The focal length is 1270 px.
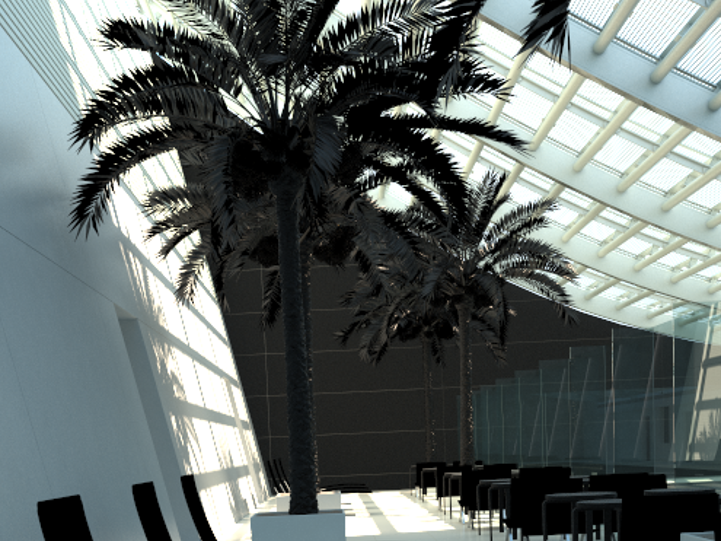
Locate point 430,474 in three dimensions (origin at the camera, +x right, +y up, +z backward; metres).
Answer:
(1.72, -4.87, -30.95)

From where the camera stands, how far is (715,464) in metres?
13.3

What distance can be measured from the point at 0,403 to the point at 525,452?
17.0 metres

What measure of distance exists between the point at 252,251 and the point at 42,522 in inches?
578

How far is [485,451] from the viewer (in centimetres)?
3014

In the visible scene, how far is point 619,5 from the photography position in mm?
18734

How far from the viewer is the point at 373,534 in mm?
19023

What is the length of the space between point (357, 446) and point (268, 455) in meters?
2.69

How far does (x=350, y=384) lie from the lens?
38.5m

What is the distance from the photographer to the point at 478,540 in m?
17.0

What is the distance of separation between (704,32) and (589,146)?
6.86 meters

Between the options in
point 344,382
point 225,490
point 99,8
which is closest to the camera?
point 225,490

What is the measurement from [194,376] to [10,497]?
15.6 m

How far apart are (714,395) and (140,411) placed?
21.7ft

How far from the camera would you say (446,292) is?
27359 millimetres

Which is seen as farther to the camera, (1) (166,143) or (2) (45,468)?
(1) (166,143)

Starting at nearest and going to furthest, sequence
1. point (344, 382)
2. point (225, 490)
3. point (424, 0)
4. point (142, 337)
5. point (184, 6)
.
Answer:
1. point (184, 6)
2. point (424, 0)
3. point (142, 337)
4. point (225, 490)
5. point (344, 382)

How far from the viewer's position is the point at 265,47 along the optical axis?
13714 millimetres

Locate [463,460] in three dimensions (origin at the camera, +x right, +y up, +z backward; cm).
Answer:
(220, -392, -2689)

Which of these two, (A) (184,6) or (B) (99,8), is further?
(B) (99,8)

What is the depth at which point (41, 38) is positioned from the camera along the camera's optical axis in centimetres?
1654

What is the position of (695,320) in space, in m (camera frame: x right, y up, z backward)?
(3.44, -0.52, -13.46)
